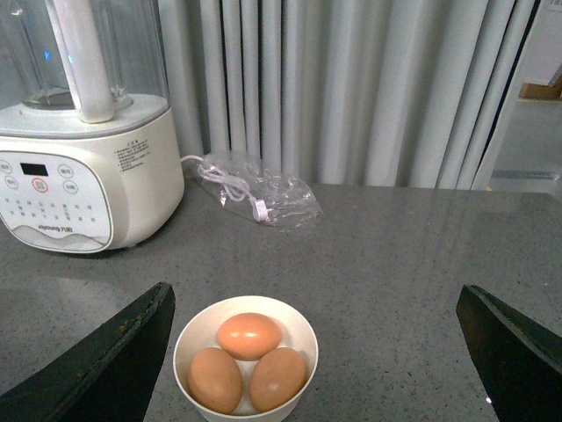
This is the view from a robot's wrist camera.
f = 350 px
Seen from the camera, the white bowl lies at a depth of 28.7cm.
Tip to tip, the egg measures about 5.8cm.
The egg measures 4.1cm across.
